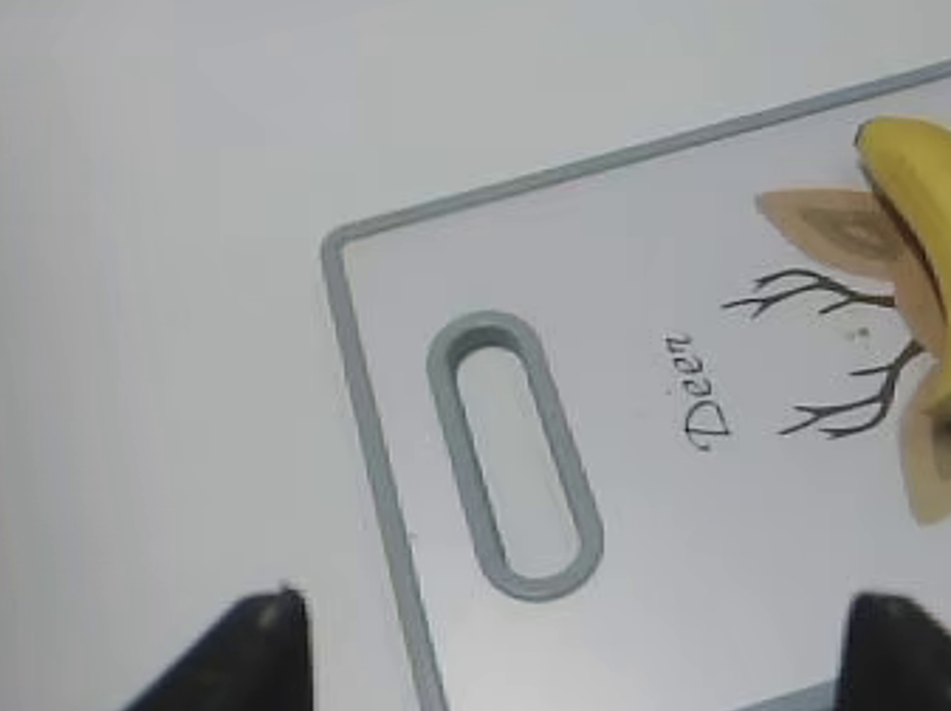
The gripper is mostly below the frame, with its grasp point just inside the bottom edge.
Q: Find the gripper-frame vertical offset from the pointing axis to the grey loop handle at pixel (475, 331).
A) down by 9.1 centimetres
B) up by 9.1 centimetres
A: A
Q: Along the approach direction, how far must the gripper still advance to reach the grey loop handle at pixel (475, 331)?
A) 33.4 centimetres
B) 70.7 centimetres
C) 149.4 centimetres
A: A
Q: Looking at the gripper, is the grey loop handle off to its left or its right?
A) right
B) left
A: B
